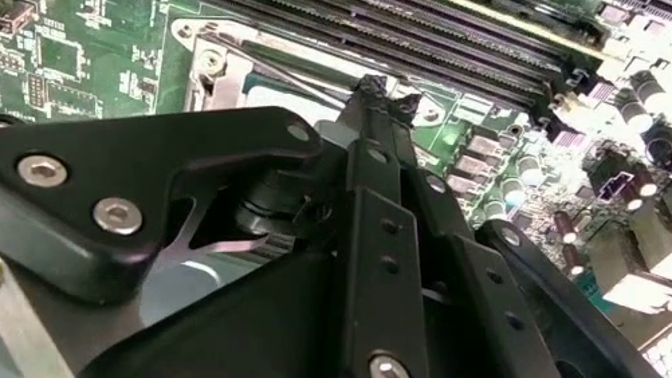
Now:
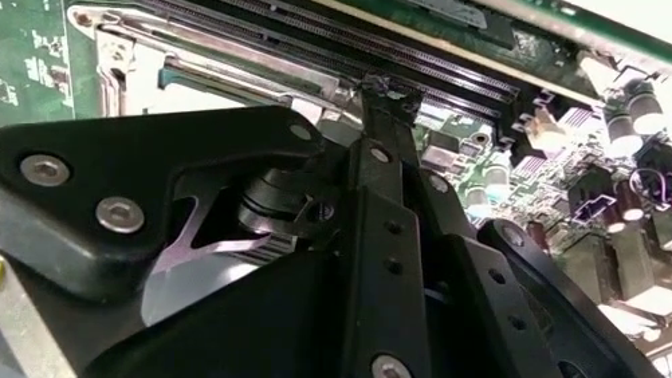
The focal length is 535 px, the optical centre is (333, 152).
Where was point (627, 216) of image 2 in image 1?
[643, 192]
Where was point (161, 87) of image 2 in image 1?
[245, 92]
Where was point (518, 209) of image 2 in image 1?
[546, 200]
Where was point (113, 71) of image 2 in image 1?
[201, 79]
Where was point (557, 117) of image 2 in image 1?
[586, 93]
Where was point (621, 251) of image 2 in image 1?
[639, 231]
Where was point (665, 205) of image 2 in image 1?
out of view
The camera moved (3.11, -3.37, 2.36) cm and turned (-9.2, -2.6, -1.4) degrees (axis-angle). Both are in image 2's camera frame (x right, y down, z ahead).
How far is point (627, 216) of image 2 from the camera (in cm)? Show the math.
Match in image 1: (643, 192)
Lens distortion: small
Without the rotation = (643, 192) rotated by (9.2, 2.6, 1.4) degrees = (676, 114)
Parallax in y = 114 - 216 = -102 px
Pixels from centre = 114 - 152 = -38 px
Depth = (focal length * move down - pixels from centre * move ahead) / parallax = (535 * (-3.37) - (-38) * 2.36) / (-102) = (-1802.95 - (-89.68)) / (-102) = -1713.27 / (-102) = 16.8 cm
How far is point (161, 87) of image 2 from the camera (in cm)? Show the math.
Match in image 1: (245, 92)
Lens distortion: small
Without the rotation = (245, 92) rotated by (9.2, 2.6, 1.4) degrees = (270, 1)
Parallax in x = 270 - 161 = 109 px
Pixels from centre = 270 - 333 = -63 px
Depth = (focal length * move right - pixels from centre * move ahead) / parallax = (535 * 3.11 - (-63) * 2.36) / 109 = (1663.85 - (-148.68)) / 109 = 1812.53 / 109 = 16.6 cm
